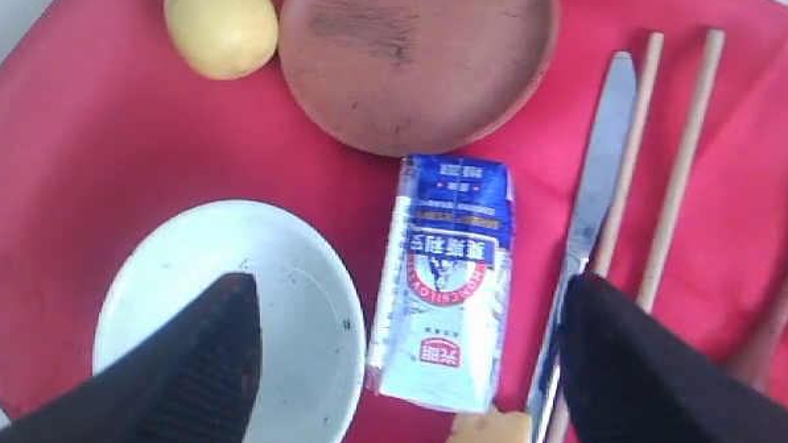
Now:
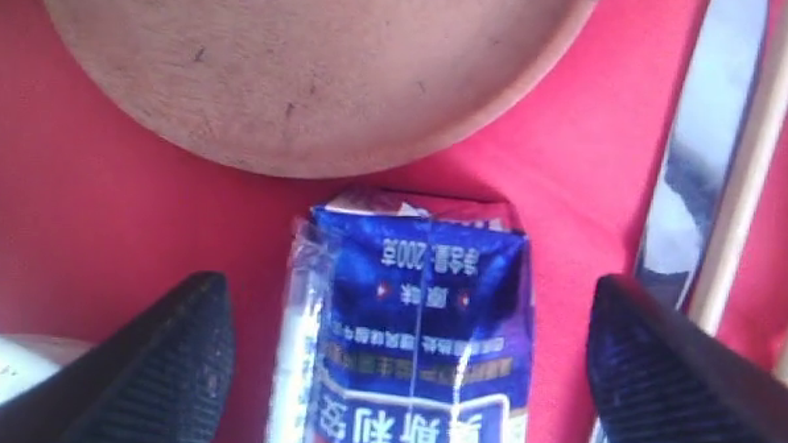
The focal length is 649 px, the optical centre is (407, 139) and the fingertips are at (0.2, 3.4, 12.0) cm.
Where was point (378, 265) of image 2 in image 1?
[438, 174]
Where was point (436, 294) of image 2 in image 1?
[463, 186]
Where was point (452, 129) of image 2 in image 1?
[476, 133]
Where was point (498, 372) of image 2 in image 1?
[492, 226]
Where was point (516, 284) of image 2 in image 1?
[500, 184]
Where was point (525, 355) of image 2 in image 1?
[506, 222]
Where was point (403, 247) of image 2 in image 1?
[449, 167]
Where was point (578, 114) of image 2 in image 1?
[542, 134]
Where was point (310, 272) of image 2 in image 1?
[408, 177]
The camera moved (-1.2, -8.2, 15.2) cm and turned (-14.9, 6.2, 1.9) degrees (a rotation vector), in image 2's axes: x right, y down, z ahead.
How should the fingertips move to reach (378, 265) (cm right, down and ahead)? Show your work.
In image 1: (438, 174)
Lens distortion: small
With the camera's turn undone = (438, 174) rotated by (14.9, -6.2, -1.9) degrees = (366, 3)
Disparity in y = 3 − 265 = -262 px
Pixels from centre = 3 − 139 = -136 px
Depth = (focal length × move down − pixels from centre × move ahead) ÷ disparity = (649 × (-8.2) − (-136) × 15.2) ÷ (-262) = (-5321.8 − (-2067.2)) ÷ (-262) = -3254.6 ÷ (-262) = 12.4 cm
Right of the camera = (x − centre x) × depth ÷ focal length = (378 − 407) × 12.4 ÷ 649 = -0.6 cm
Down from the camera = (y − centre y) × depth ÷ focal length = (265 − 139) × 12.4 ÷ 649 = 2.4 cm
Offset = (right, down, depth) − fingertips = (-0.6, 2.4, 12.4) − (0.2, 3.4, 12.0) = (-0.8, -1.0, 0.4) cm
Between the fingers? maybe
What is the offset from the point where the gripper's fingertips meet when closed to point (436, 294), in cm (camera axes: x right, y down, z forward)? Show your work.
In image 1: (463, 186)
Lens distortion: small
With the camera's turn undone = (463, 186) rotated by (14.9, -6.2, -1.9) degrees = (391, 15)
Disparity in y = 15 − 294 = -279 px
Pixels from centre = 15 − 139 = -124 px
Depth = (focal length × move down − pixels from centre × move ahead) ÷ disparity = (649 × (-8.2) − (-124) × 15.2) ÷ (-279) = (-5321.8 − (-1884.8)) ÷ (-279) = -3437 ÷ (-279) = 12.3 cm
Right of the camera = (x − centre x) × depth ÷ focal length = (436 − 407) × 12.3 ÷ 649 = 0.5 cm
Down from the camera = (y − centre y) × depth ÷ focal length = (294 − 139) × 12.3 ÷ 649 = 2.9 cm
Offset = (right, down, depth) − fingertips = (0.5, 2.9, 12.3) − (0.2, 3.4, 12.0) = (0.3, -0.5, 0.3) cm
Between the fingers? yes
